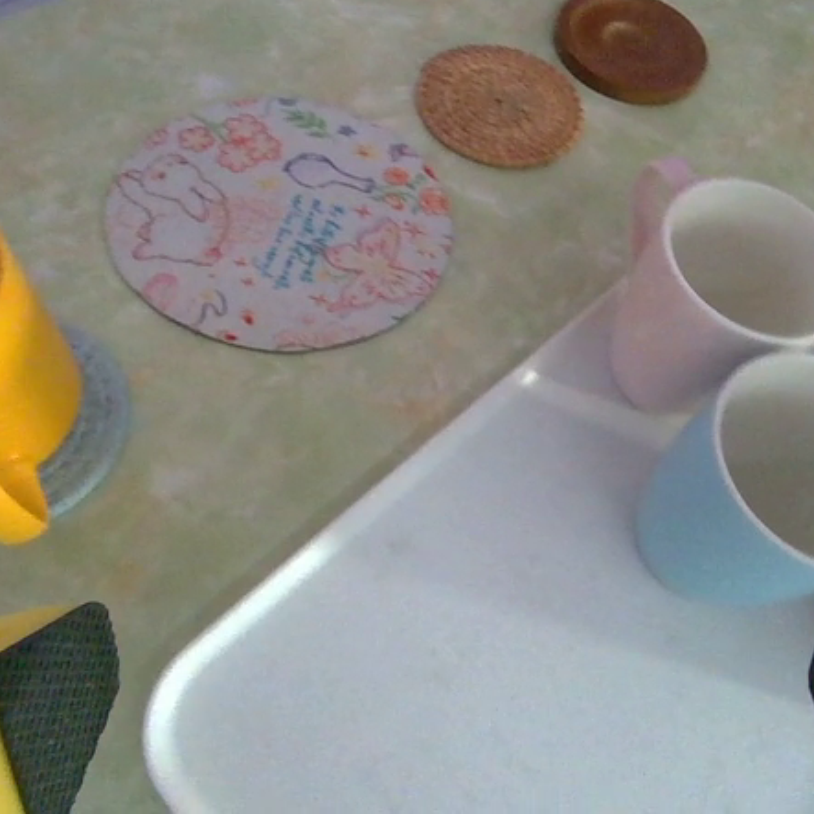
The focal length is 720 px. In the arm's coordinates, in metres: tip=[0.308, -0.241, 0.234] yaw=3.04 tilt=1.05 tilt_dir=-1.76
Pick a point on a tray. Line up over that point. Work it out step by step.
Tray: at (471, 647)
Where the gripper would land: (380, 724)
Error right in the image ≈ 0.036 m
Error up in the image ≈ 0.030 m
Image right, in the arm's axes = (cos(yaw), sin(yaw)) = (cos(3.04), sin(3.04)) = (-0.995, 0.101)
Image up, in the arm's axes = (-sin(yaw), cos(yaw)) = (-0.101, -0.995)
Move = error right × image right + error up × image up = 0.036 × (-0.995, 0.101) + 0.030 × (-0.101, -0.995) = (-0.039, -0.026) m
Target = tip + move = (0.308, -0.241) + (-0.039, -0.026) = (0.269, -0.267) m
Length of the move = √((-0.039)² + (-0.026)²) = 0.047 m
Already lined up (within 0.02 m)? 0.047 ≥ 0.02, so no
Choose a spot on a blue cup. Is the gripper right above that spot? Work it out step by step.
Blue cup: at (789, 493)
Where the gripper would land: (380, 724)
Error right in the image ≈ 0.171 m
Error up in the image ≈ 0.093 m
Image right, in the arm's axes = (cos(yaw), sin(yaw)) = (cos(3.04), sin(3.04)) = (-0.995, 0.101)
Image up, in the arm's axes = (-sin(yaw), cos(yaw)) = (-0.101, -0.995)
Move = error right × image right + error up × image up = 0.171 × (-0.995, 0.101) + 0.093 × (-0.101, -0.995) = (-0.180, -0.075) m
Target = tip + move = (0.308, -0.241) + (-0.180, -0.075) = (0.128, -0.316) m
Length of the move = √((-0.180)² + (-0.075)²) = 0.195 m
Lined up (within 0.02 m)? 0.195 ≥ 0.02, so no
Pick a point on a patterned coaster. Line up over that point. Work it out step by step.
Patterned coaster: at (278, 225)
Where the gripper would land: (380, 724)
Error right in the image ≈ -0.070 m
Error up in the image ≈ 0.240 m
Image right, in the arm's axes = (cos(yaw), sin(yaw)) = (cos(3.04), sin(3.04)) = (-0.995, 0.101)
Image up, in the arm's axes = (-sin(yaw), cos(yaw)) = (-0.101, -0.995)
Move = error right × image right + error up × image up = -0.070 × (-0.995, 0.101) + 0.240 × (-0.101, -0.995) = (0.045, -0.246) m
Target = tip + move = (0.308, -0.241) + (0.045, -0.246) = (0.353, -0.487) m
Length of the move = √(0.045² + (-0.246)²) = 0.250 m
Already lined up (within 0.02 m)? 0.250 ≥ 0.02, so no
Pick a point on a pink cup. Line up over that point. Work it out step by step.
Pink cup: at (743, 276)
Where the gripper would land: (380, 724)
Error right in the image ≈ 0.153 m
Error up in the image ≈ 0.186 m
Image right, in the arm's axes = (cos(yaw), sin(yaw)) = (cos(3.04), sin(3.04)) = (-0.995, 0.101)
Image up, in the arm's axes = (-sin(yaw), cos(yaw)) = (-0.101, -0.995)
Move = error right × image right + error up × image up = 0.153 × (-0.995, 0.101) + 0.186 × (-0.101, -0.995) = (-0.171, -0.170) m
Target = tip + move = (0.308, -0.241) + (-0.171, -0.170) = (0.137, -0.411) m
Length of the move = √((-0.171)² + (-0.170)²) = 0.241 m
Already lined up (within 0.02 m)? 0.241 ≥ 0.02, so no
